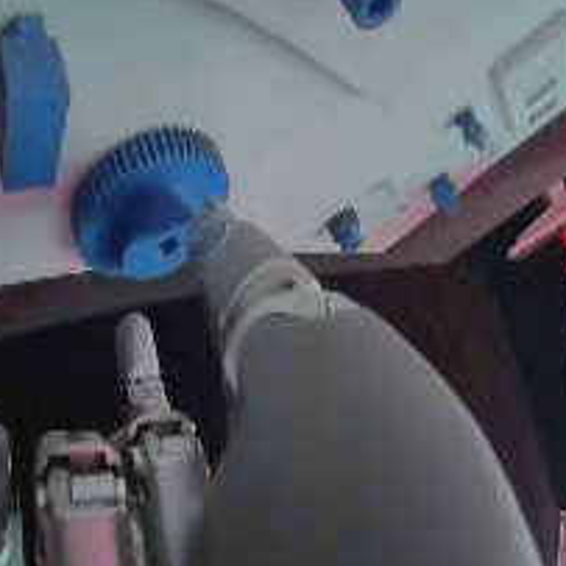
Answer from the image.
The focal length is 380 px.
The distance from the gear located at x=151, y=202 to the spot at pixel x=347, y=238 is 16.2cm.
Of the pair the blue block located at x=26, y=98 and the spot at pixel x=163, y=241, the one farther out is the spot at pixel x=163, y=241.
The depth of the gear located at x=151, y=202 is 11.9cm.
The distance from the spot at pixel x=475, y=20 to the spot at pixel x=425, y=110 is 5.5cm.
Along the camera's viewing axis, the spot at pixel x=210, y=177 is 13.1cm out.
